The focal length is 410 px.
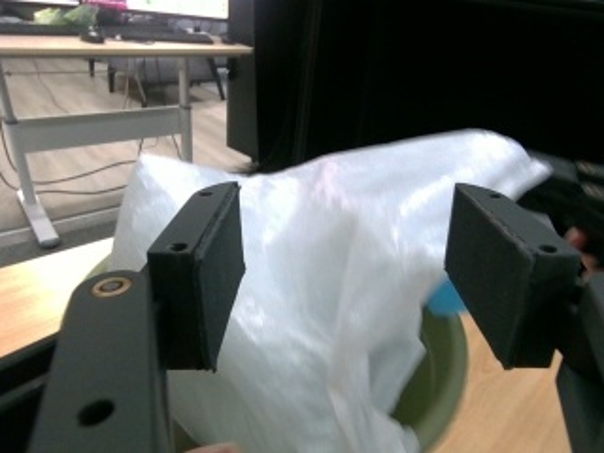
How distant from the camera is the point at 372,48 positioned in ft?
5.062

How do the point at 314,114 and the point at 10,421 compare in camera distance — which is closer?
the point at 10,421

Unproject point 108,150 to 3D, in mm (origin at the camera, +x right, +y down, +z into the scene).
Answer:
(-1143, -454, 2481)

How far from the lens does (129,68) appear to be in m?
3.199

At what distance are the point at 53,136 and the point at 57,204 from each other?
31.7 cm

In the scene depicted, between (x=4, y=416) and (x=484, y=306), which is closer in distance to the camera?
(x=4, y=416)

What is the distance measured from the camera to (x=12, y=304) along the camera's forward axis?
48.7cm

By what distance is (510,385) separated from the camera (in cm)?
43.8

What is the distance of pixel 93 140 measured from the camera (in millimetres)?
1893

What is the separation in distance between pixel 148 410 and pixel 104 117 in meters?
2.084

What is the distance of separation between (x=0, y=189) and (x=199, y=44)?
3.738 ft

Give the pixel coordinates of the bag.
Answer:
(338, 246)

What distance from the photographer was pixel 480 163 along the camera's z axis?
0.186 meters

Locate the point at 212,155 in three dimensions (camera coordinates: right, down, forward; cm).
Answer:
(-55.6, -44.3, 259.3)

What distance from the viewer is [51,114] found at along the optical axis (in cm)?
289.7

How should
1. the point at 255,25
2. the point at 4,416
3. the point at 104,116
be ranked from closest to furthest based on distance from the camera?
the point at 4,416, the point at 255,25, the point at 104,116

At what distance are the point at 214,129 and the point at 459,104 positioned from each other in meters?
2.096

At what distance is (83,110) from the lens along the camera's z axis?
9.934 ft
